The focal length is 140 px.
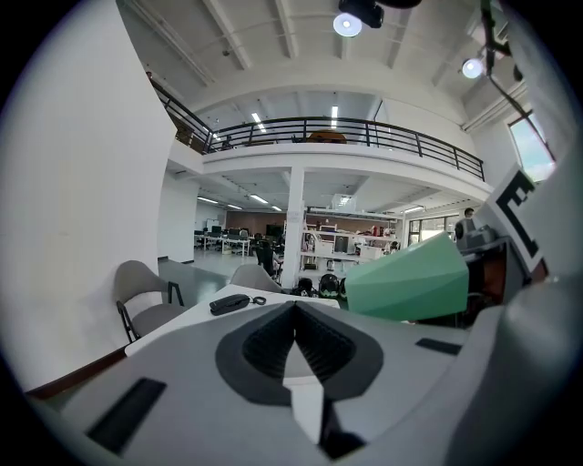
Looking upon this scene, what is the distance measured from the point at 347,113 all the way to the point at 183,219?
6.77 meters

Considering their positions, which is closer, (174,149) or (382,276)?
(382,276)

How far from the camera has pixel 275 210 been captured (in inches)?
224.16

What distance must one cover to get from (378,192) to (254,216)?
472.9 cm

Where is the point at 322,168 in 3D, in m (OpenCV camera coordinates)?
(0.591, -1.201, 2.384)

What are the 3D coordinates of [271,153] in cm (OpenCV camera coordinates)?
(-37.2, -156.1, 244.7)

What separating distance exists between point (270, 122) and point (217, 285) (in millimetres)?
3797

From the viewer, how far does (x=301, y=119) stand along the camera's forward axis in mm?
2530

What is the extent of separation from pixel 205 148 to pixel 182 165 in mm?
1058

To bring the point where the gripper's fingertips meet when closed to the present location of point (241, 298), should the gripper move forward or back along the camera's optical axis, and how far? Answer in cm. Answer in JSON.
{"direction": "forward", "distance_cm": 48.8}

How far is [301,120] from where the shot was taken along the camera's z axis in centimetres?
253.9

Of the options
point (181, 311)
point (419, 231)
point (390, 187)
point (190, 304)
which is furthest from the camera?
point (419, 231)

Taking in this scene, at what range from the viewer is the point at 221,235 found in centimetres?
512.0

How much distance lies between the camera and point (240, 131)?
2.96 m

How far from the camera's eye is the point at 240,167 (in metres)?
2.64

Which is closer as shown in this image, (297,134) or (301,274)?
(301,274)

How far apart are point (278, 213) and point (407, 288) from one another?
5.72m

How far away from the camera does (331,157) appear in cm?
227.9

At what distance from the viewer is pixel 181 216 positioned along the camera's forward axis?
3561 millimetres

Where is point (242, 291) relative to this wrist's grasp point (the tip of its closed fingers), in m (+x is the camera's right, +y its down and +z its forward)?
(-0.301, 0.302, 0.666)

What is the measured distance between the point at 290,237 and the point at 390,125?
129.75 inches

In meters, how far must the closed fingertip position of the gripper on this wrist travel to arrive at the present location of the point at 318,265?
2.90

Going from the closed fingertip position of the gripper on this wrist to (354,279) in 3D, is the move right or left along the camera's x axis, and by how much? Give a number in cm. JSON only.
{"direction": "right", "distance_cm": 4.5}

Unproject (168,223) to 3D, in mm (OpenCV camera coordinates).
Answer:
(-3464, -282, 3156)

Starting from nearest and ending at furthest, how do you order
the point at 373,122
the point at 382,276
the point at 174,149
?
the point at 382,276 → the point at 174,149 → the point at 373,122

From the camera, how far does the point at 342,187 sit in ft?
12.33

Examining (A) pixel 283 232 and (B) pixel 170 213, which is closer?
(B) pixel 170 213
